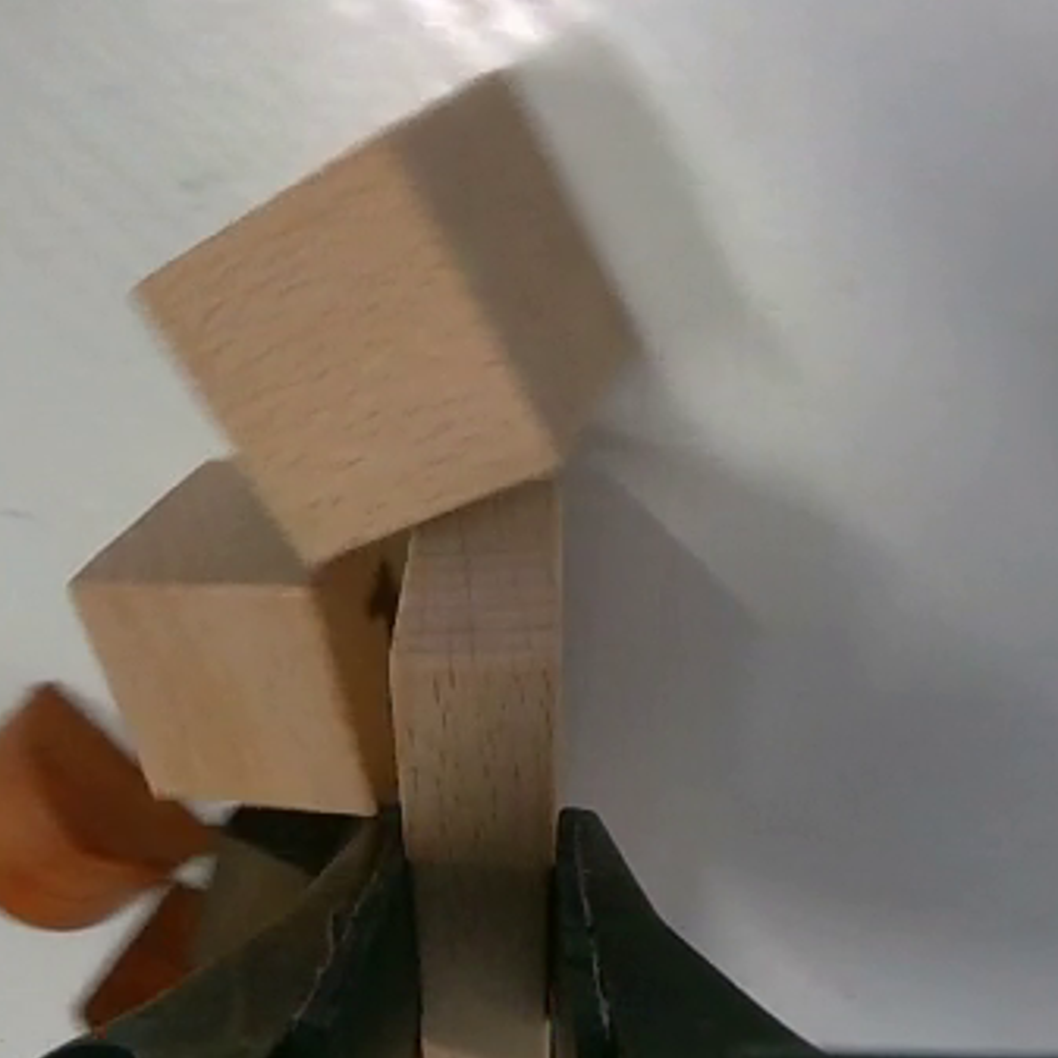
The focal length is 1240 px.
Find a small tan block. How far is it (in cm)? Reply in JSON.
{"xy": [406, 334], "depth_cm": 10.1}
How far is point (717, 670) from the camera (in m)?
0.147
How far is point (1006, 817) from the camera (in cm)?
14.6
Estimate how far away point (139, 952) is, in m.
0.185
